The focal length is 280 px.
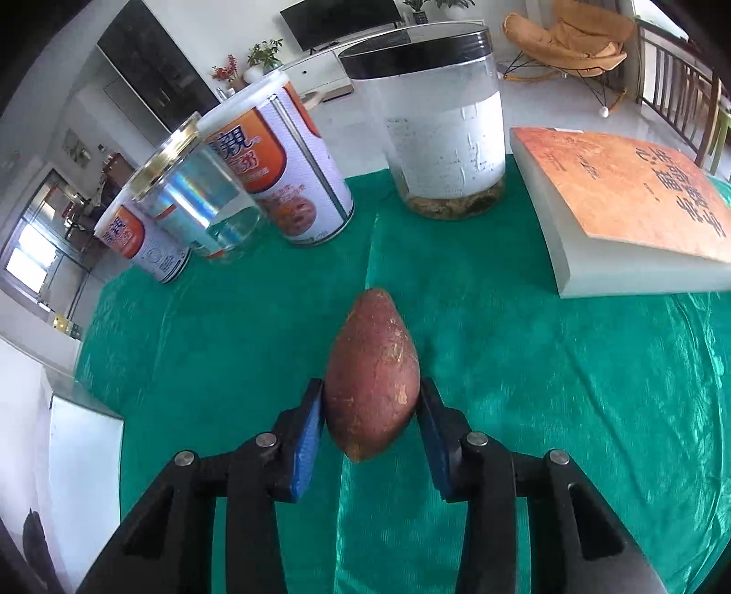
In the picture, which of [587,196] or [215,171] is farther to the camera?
[215,171]

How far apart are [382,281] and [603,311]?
13.0 cm

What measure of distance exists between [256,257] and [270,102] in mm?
136

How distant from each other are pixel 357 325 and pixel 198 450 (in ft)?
0.509

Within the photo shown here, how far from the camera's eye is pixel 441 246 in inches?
6.37

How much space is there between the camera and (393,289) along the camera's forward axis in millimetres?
161

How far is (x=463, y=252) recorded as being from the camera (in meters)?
0.155

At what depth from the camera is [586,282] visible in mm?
105

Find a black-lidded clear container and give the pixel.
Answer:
(443,136)

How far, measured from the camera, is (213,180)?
17.3 cm

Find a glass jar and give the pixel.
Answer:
(200, 205)

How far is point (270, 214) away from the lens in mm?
167

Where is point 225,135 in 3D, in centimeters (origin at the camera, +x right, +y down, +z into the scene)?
(-7.5, -9.2, 11.0)

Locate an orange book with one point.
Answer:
[626, 201]

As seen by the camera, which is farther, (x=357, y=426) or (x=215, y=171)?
(x=215, y=171)

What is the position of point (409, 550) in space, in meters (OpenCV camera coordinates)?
(0.018, 0.111, 0.097)

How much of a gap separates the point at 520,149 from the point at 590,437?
0.596 ft

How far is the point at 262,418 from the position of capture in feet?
0.502

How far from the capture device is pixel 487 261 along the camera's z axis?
148 mm

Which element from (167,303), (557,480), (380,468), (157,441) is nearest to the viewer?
(557,480)

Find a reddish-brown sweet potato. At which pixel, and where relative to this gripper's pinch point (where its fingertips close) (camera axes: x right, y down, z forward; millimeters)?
(373, 376), offset (0, -13, -25)
